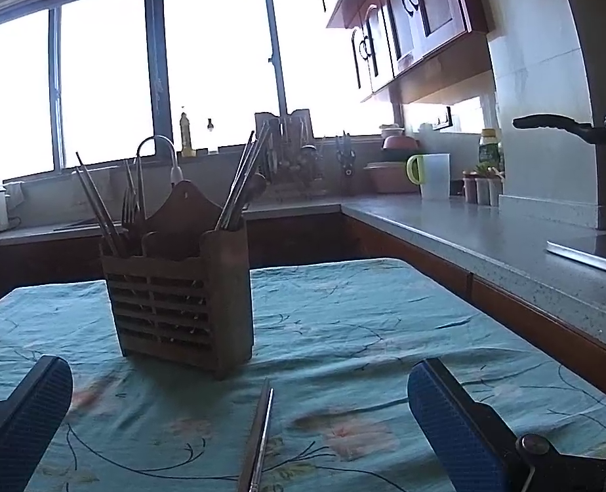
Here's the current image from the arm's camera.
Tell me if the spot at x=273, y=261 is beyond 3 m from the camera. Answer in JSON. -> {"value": false}
